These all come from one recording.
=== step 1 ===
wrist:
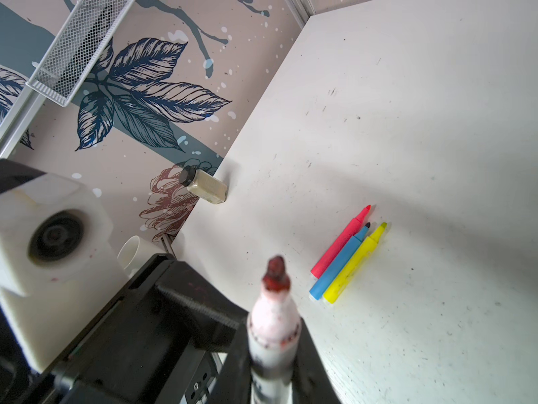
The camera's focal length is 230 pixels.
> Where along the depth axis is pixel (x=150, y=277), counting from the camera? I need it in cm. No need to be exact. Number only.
14
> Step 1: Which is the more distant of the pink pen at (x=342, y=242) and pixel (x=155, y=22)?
pixel (x=155, y=22)
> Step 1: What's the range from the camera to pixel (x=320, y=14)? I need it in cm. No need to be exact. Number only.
58
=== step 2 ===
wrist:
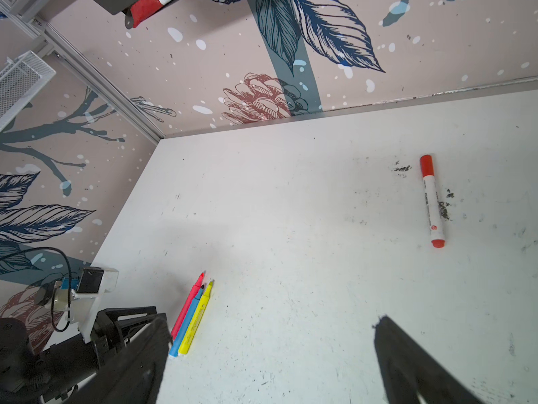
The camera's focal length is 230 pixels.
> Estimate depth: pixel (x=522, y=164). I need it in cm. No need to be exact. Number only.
32
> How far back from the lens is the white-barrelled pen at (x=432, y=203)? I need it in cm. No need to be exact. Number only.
34
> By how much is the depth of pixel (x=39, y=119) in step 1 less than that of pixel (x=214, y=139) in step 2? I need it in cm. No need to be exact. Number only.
23
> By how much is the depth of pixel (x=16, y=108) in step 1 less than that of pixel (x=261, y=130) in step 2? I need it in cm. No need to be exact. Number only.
20
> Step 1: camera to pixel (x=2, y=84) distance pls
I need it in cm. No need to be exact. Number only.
41
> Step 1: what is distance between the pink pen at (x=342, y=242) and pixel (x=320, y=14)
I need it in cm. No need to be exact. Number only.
58
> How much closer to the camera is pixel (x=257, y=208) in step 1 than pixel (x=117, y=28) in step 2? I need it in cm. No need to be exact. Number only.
9
